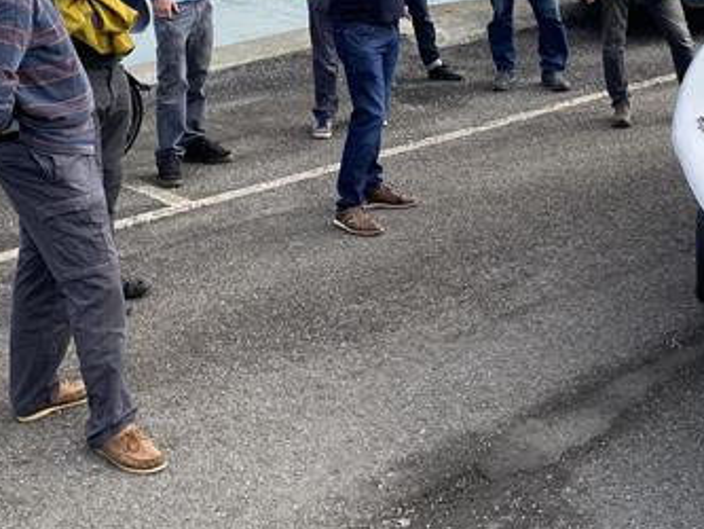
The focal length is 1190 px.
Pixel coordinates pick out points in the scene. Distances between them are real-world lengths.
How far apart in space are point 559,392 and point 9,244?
3173mm

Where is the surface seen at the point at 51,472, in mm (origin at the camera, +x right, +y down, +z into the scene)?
(-1030, 711, 4254)

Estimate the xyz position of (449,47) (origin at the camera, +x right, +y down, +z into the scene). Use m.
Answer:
(0.84, -1.87, 10.14)

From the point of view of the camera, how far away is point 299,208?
6.64 metres

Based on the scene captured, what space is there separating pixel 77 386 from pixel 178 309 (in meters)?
0.83

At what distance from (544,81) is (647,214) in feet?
9.25

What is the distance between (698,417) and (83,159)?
237 centimetres

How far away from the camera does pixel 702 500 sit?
3827mm

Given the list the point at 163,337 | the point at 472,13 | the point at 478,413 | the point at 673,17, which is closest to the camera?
the point at 478,413

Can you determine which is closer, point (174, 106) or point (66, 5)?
point (66, 5)

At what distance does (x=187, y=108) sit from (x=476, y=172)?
192 cm

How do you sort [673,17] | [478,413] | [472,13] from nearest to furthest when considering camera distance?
[478,413]
[673,17]
[472,13]

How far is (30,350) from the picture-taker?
178 inches

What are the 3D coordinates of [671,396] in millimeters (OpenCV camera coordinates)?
(1197, 493, 4448)

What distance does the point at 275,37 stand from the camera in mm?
10785

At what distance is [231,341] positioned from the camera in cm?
514

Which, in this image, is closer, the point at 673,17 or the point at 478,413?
the point at 478,413

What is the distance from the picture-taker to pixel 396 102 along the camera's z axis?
857cm

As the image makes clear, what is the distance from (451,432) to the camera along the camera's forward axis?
14.2ft

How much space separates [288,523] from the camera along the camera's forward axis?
3.88 meters

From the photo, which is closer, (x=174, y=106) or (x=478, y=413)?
(x=478, y=413)

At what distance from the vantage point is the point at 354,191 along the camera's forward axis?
6.25 meters

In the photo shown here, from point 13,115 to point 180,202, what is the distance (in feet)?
9.35
